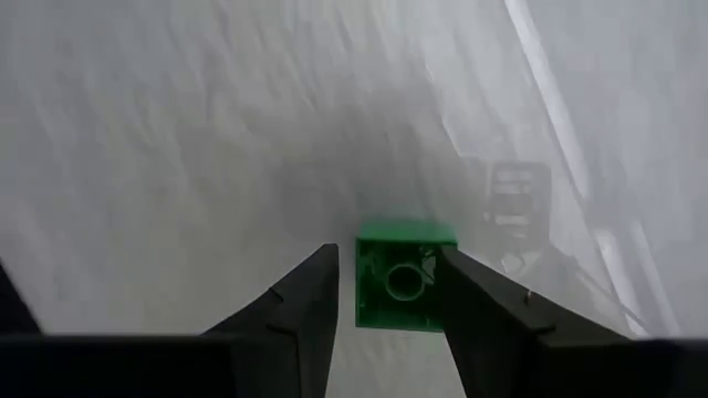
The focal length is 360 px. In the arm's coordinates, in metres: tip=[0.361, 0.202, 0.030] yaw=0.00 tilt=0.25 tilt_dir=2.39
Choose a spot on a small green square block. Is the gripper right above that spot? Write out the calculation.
Small green square block: pixel (403, 275)
Where the gripper would land: (391, 251)
Offset right in the image: about 0.004 m
Offset up in the image: about -0.008 m
Image right, in the arm's axes = (cos(yaw), sin(yaw)) = (cos(0.00), sin(0.00)) = (1.000, 0.000)
Image up, in the arm's axes = (-sin(yaw), cos(yaw)) = (0.000, 1.000)
Move = offset right * image right + offset up * image up = 0.004 * (1.000, 0.000) + (-0.008) * (0.000, 1.000) = (0.004, -0.008) m
New position = tip + move = (0.361, 0.202) + (0.004, -0.008) = (0.365, 0.194) m
Length of the move = sqrt(0.004^2 + (-0.008)^2) = 0.009 m
Lined up (within 0.02 m)? 0.009 < 0.02, so yes
